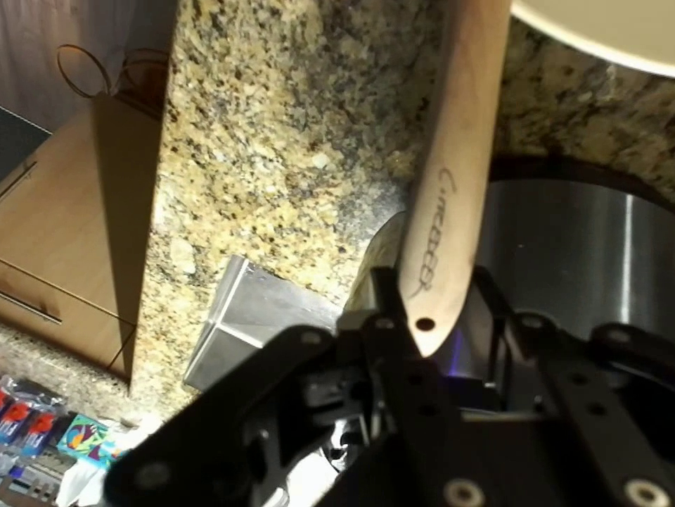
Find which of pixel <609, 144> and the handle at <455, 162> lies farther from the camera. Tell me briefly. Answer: I'd go with pixel <609, 144>.
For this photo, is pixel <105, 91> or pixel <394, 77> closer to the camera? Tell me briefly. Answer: Pixel <394, 77> is in front.
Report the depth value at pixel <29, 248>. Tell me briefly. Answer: The camera is 1219 mm from pixel <29, 248>.
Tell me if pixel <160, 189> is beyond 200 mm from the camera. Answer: Yes
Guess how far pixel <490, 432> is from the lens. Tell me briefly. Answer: About 92 mm from the camera.
